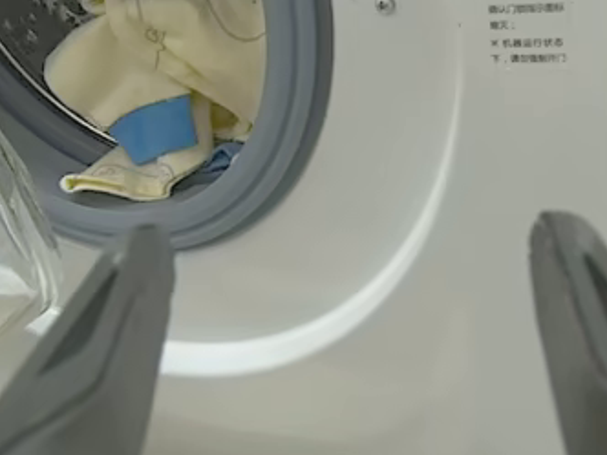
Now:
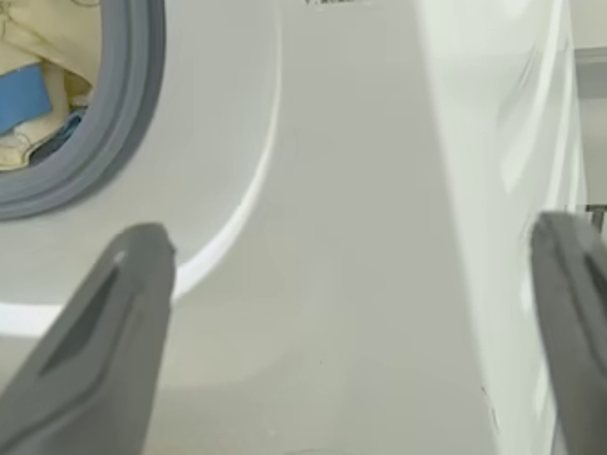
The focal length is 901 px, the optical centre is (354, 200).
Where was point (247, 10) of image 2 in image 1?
[423, 61]
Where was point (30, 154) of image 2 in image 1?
[172, 185]
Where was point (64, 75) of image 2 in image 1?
[212, 108]
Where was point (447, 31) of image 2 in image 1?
out of view
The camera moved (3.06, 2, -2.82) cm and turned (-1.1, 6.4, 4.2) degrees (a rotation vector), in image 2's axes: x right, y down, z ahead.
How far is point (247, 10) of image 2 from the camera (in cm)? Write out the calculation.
Match in image 1: (423, 61)
Lens distortion: small
Without the rotation = (423, 61) rotated by (1.1, -6.4, -4.2) degrees = (311, 42)
Shift in x = 311 - 247 = 64 px
Pixels from centre = 311 - 354 = -43 px
Depth = (focal length * move right - pixels from centre * move ahead) / shift = (901 * 3.06 - (-43) * (-2.82)) / 64 = (2757.06 - 121.26) / 64 = 2635.8 / 64 = 41.2 cm
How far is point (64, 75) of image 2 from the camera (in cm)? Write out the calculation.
Match in image 1: (212, 108)
Lens distortion: small
Without the rotation = (212, 108) rotated by (1.1, -6.4, -4.2) degrees = (99, 103)
Shift in x = 99 - 64 = 35 px
Pixels from centre = 99 - 354 = -255 px
Depth = (focal length * move right - pixels from centre * move ahead) / shift = (901 * 3.06 - (-255) * (-2.82)) / 35 = (2757.06 - 719.1) / 35 = 2037.96 / 35 = 58.2 cm
